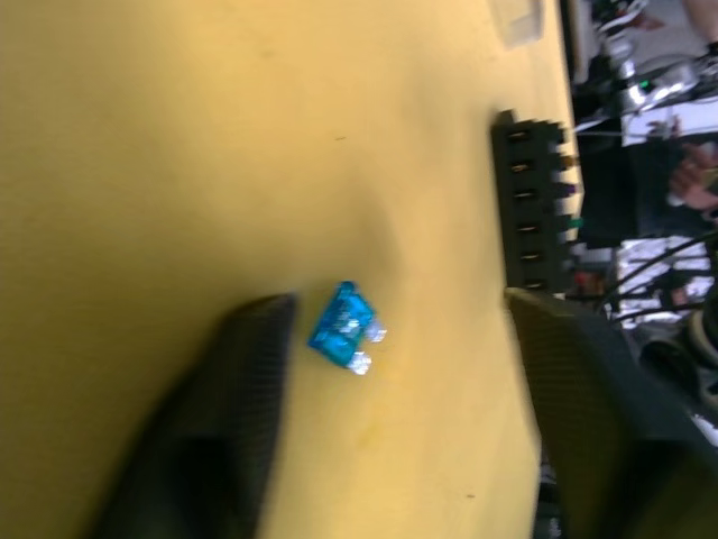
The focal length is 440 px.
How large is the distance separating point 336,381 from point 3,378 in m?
0.064

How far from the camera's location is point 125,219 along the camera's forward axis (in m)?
0.068

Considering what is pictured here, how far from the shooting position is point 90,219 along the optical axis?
0.208 ft

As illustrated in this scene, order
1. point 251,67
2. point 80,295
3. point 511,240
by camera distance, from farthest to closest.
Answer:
point 511,240 → point 251,67 → point 80,295

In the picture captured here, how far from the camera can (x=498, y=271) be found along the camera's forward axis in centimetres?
22.2

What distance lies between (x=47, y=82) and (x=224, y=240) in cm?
3.5

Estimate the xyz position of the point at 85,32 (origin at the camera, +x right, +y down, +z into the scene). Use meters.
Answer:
(-0.040, -0.035, 0.064)

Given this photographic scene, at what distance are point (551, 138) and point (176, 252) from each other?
214 mm

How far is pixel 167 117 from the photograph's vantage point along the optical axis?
0.073 m

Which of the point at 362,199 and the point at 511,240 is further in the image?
the point at 511,240

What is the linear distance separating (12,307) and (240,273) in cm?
3.6

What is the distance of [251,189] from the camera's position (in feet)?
0.287

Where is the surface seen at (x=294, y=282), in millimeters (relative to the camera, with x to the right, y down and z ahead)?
(-15, 2, 96)

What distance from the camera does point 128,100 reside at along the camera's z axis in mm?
68

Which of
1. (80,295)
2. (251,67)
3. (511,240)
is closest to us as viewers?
(80,295)

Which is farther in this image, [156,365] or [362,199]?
[362,199]

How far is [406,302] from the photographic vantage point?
138 millimetres

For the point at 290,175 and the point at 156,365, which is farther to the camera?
the point at 290,175

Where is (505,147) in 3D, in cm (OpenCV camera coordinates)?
(7.8, -6.7, 24.0)

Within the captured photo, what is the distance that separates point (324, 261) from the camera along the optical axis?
10.5 centimetres

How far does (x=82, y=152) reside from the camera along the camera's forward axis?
0.063 metres

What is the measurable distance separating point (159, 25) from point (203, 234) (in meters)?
0.035
